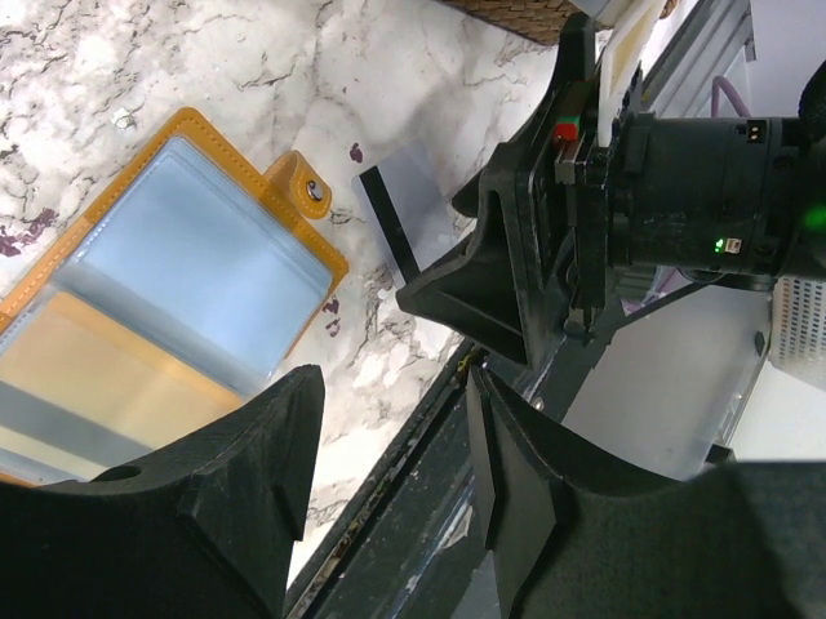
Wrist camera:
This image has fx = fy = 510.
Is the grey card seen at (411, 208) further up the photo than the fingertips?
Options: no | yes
yes
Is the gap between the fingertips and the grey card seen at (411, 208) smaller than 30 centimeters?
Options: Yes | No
Yes
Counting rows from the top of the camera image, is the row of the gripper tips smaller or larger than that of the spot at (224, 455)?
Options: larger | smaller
smaller
